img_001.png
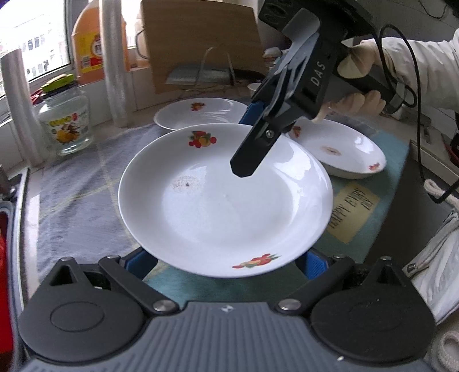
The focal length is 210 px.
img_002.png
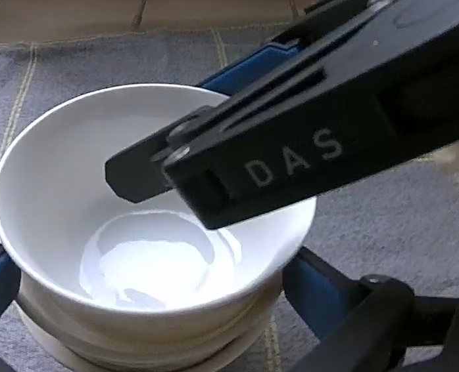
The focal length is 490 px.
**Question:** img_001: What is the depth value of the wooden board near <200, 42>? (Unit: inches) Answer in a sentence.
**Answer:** The wooden board near <200, 42> has a depth from the camera of 16.8 inches.

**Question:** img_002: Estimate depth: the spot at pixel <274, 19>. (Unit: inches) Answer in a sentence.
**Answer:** The camera is separated from the spot at pixel <274, 19> by 16.8 inches.

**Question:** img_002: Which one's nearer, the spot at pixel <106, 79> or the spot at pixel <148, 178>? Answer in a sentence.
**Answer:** Depth-wise, of the spot at pixel <106, 79> and the spot at pixel <148, 178>, the nearer is the spot at pixel <148, 178>.

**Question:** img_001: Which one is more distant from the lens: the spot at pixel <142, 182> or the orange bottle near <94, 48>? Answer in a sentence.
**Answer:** When the spot at pixel <142, 182> and the orange bottle near <94, 48> are compared by camera distance, the farther is the orange bottle near <94, 48>.

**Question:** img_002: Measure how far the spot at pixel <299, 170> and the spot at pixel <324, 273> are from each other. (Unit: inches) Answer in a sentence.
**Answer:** Measured in 3D, the distance from the spot at pixel <299, 170> to the spot at pixel <324, 273> is 1.8 inches.

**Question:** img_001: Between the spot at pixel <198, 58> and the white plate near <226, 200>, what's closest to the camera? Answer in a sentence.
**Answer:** Measured from the camera, the closer of the spot at pixel <198, 58> and the white plate near <226, 200> is the white plate near <226, 200>.

